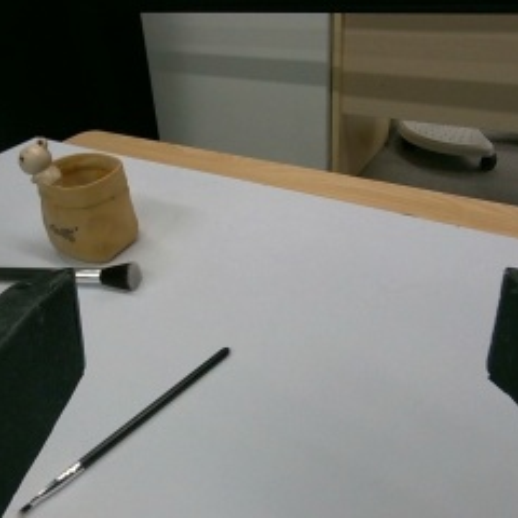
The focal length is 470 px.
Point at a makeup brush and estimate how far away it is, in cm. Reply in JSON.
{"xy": [121, 275], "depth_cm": 37.7}
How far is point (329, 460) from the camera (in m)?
0.250
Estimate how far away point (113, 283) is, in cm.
38.2
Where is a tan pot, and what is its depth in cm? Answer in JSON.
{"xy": [87, 203], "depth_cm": 38.3}
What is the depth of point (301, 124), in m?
1.583
